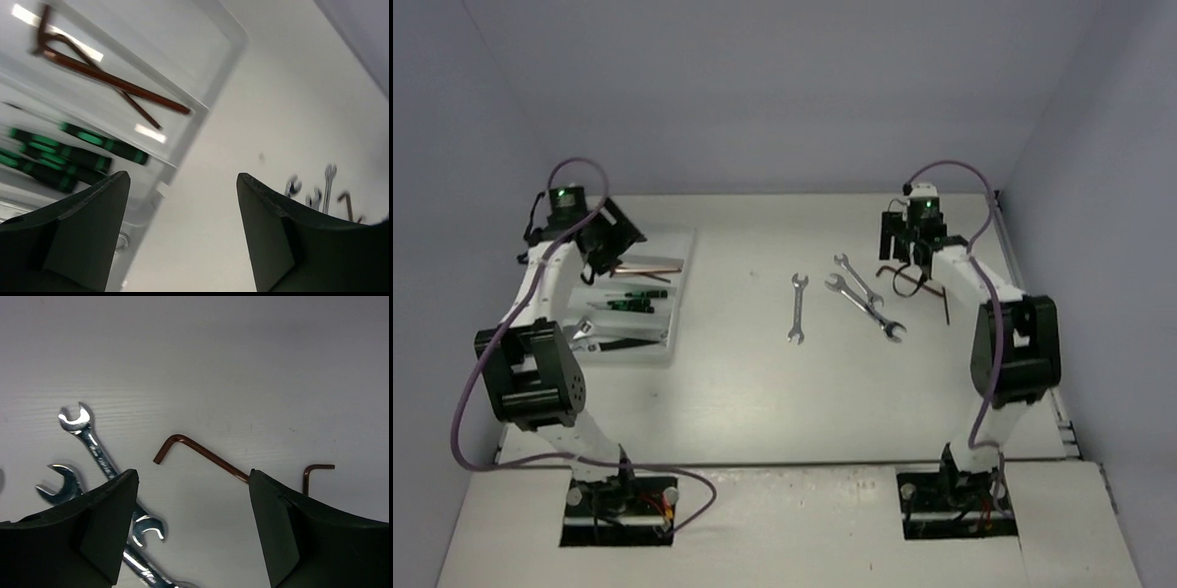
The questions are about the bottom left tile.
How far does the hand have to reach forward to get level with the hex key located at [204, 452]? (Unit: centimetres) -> 6.7 cm.
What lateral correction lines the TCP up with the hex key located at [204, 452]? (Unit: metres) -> Right: 0.012 m.
